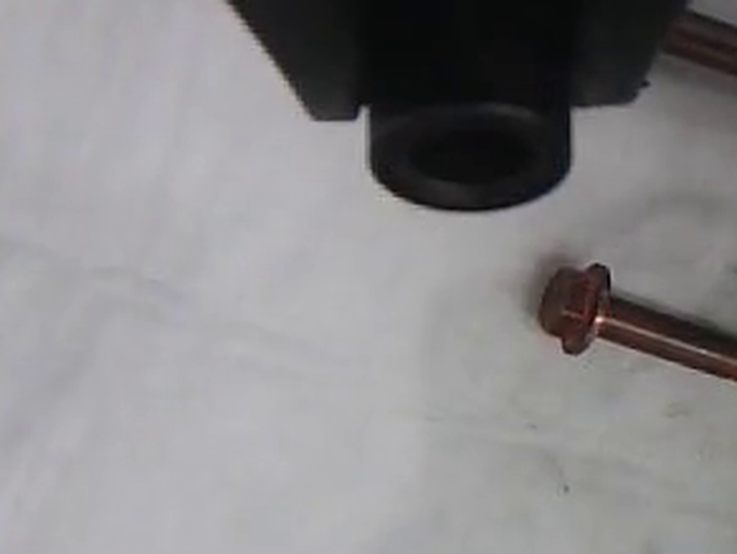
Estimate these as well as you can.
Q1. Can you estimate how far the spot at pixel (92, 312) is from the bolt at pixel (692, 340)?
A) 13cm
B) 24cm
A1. A

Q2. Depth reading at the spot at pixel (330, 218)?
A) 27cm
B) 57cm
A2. A

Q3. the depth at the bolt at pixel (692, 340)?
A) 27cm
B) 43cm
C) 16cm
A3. A

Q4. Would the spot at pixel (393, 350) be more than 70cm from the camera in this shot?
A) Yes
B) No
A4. B

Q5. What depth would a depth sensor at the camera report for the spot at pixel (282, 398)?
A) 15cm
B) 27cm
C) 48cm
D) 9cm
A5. B

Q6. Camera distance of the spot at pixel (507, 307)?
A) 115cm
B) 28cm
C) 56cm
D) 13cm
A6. B

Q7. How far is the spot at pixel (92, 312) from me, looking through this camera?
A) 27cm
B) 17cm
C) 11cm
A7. A

